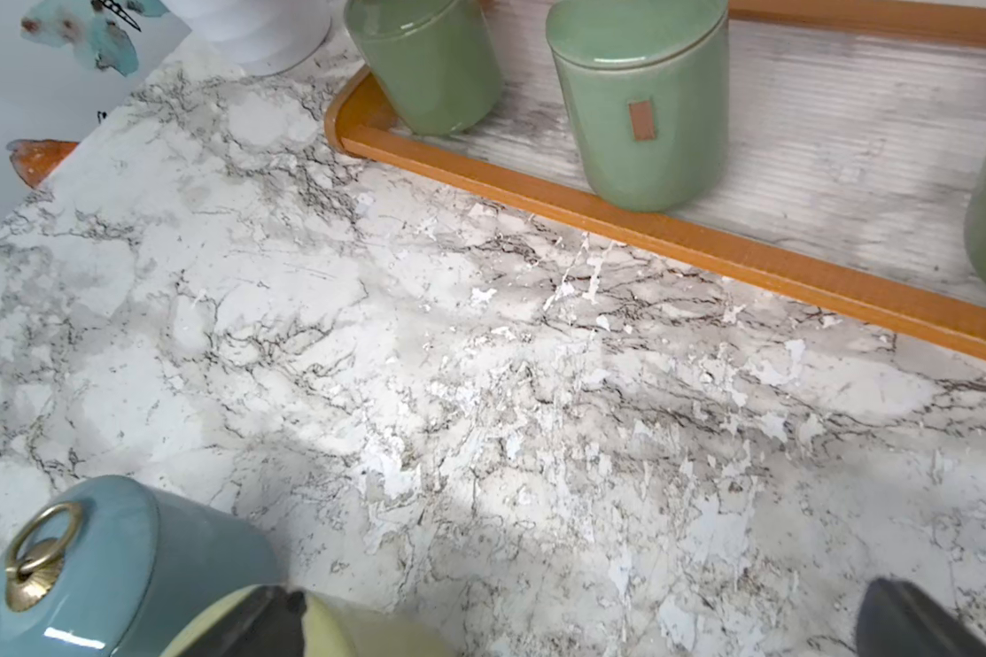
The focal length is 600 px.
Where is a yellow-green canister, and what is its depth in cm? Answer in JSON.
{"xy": [416, 27], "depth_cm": 31.6}
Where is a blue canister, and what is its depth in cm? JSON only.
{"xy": [121, 558], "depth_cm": 20.8}
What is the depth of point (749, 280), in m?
0.27
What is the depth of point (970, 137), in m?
0.30
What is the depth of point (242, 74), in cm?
52.3
